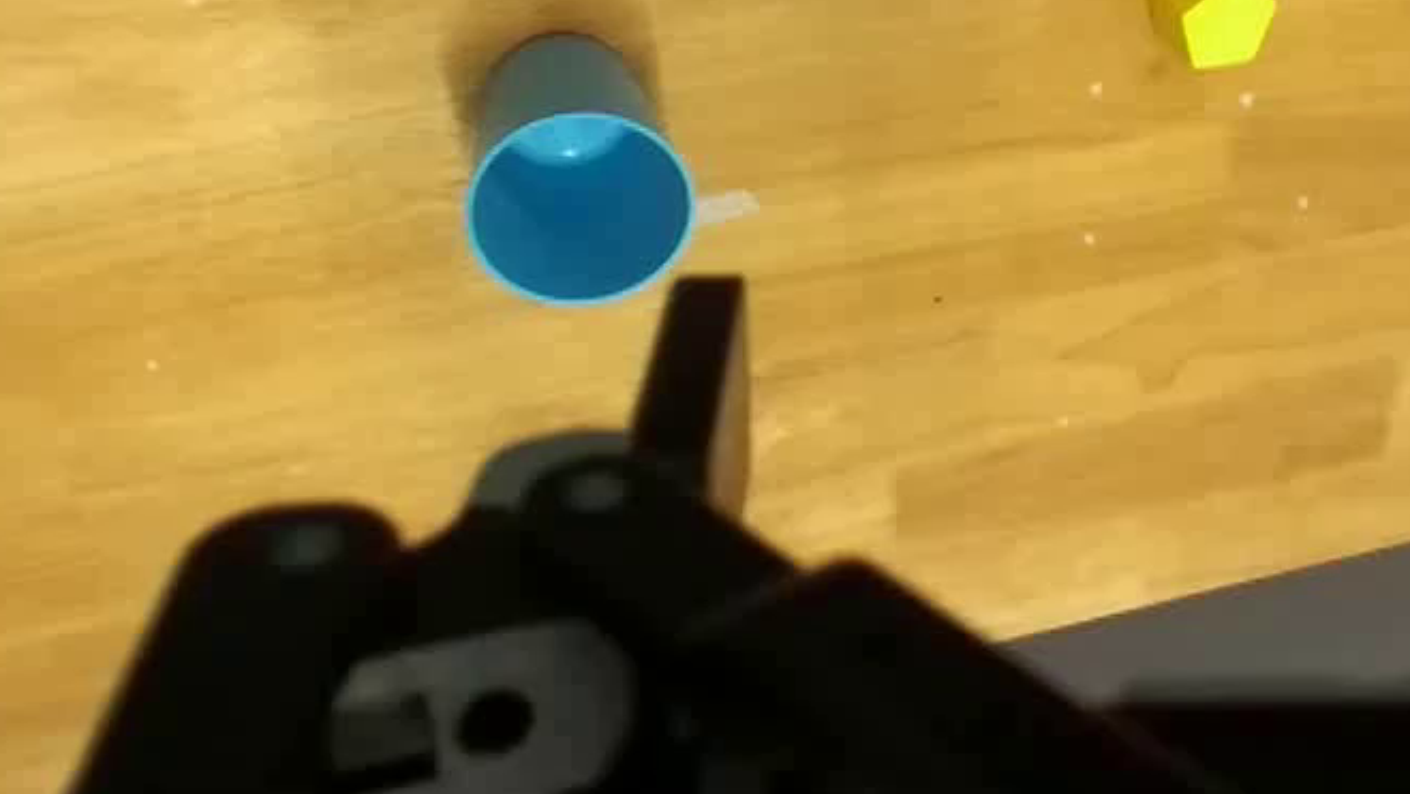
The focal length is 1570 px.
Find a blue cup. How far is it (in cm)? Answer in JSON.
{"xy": [578, 187], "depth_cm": 60.6}
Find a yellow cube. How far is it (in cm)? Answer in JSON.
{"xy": [1214, 9], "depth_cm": 62.5}
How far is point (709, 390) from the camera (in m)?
0.13
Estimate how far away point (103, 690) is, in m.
0.70
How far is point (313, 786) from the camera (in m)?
0.09
